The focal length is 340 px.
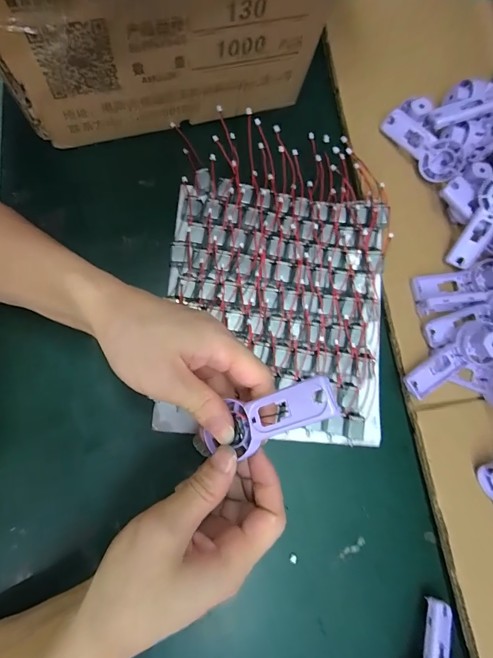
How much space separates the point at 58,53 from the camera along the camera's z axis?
246 mm

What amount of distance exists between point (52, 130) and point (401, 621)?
0.54 metres

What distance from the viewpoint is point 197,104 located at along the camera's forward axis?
339 millimetres

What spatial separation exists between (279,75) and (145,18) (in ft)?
0.47

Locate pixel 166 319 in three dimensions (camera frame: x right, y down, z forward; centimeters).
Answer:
(-4.9, -0.6, 20.4)

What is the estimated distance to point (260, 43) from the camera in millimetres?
300

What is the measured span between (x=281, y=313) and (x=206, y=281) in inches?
3.02

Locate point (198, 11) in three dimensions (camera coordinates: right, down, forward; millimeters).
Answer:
(-37, -240, 253)

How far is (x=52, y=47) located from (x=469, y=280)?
411 mm

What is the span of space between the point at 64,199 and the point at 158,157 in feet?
0.35

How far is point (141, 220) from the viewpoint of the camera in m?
0.34

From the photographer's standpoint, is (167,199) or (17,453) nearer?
(17,453)

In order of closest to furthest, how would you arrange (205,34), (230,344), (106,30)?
(230,344), (106,30), (205,34)

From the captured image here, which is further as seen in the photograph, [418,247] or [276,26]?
[418,247]

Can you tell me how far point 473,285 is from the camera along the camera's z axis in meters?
0.35

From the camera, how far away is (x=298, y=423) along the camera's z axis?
0.657 ft

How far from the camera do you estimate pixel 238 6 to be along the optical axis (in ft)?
0.86

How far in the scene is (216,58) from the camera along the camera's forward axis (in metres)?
0.30

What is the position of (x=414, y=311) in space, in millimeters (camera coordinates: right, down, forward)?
(164, -18, 348)

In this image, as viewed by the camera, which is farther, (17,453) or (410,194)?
(410,194)

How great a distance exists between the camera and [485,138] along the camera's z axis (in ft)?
1.18

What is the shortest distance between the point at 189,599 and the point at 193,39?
1.272 feet

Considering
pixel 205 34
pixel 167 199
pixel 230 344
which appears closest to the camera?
pixel 230 344
